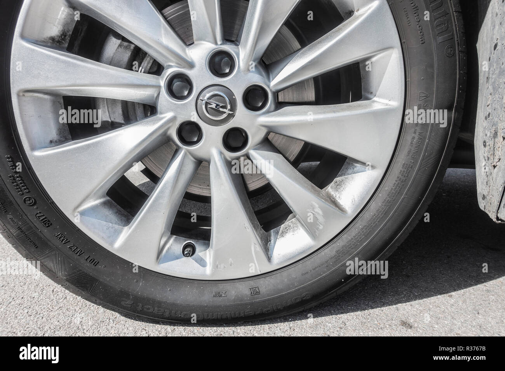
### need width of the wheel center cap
2.3 inches.

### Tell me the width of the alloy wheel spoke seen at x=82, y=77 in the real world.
2.1 inches.

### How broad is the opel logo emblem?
2.0 inches.

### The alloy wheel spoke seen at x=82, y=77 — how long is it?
7.8 inches.

